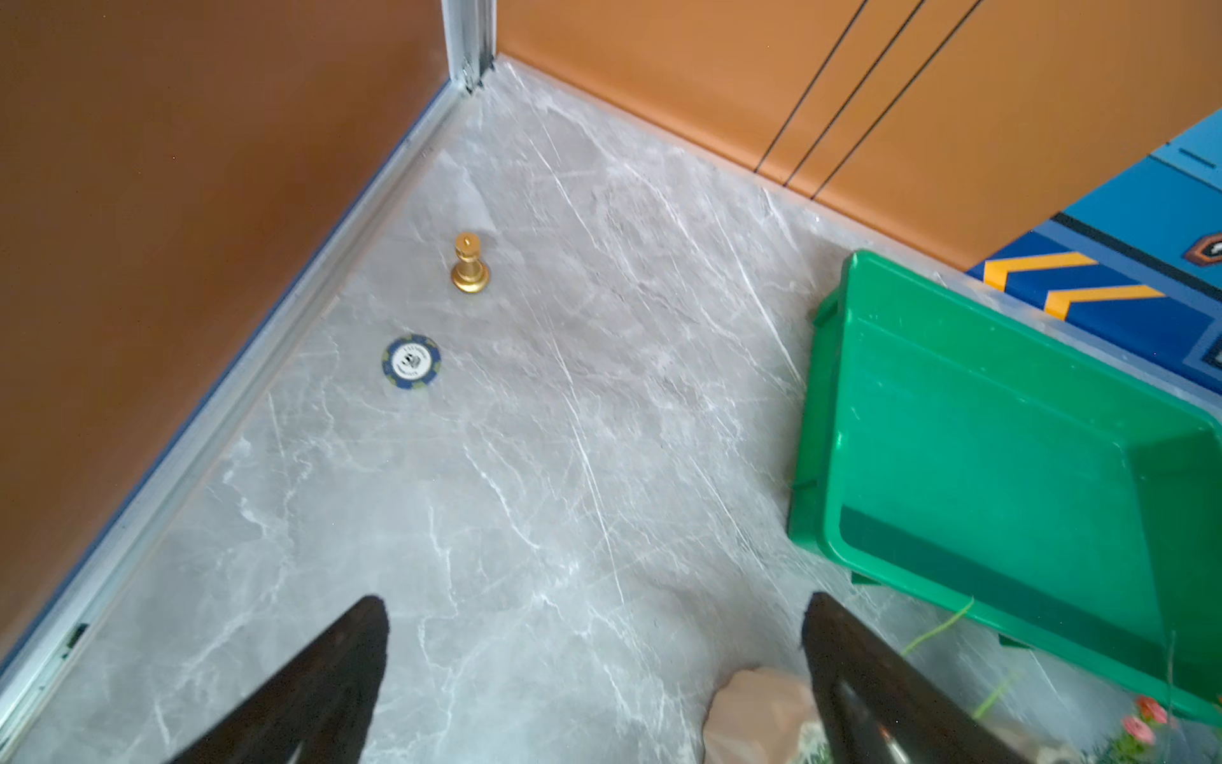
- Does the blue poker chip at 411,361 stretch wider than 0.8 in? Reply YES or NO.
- YES
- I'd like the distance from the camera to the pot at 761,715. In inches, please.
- 9.3 in
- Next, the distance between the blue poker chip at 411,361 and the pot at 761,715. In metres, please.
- 0.304 m
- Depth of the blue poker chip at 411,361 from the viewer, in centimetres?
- 31.5 cm
